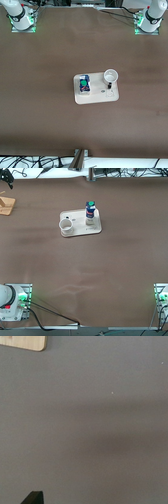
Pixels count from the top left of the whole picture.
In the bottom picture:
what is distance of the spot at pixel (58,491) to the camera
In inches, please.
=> Looks like 24.6 in.
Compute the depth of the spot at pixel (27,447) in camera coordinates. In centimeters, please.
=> Depth: 60.6 cm.
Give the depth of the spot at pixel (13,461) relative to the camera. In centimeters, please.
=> It's 62.3 cm away.
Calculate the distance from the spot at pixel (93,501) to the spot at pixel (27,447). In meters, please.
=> It's about 0.217 m.
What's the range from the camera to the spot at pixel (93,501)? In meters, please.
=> Looks like 0.616 m.
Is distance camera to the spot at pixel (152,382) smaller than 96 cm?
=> Yes
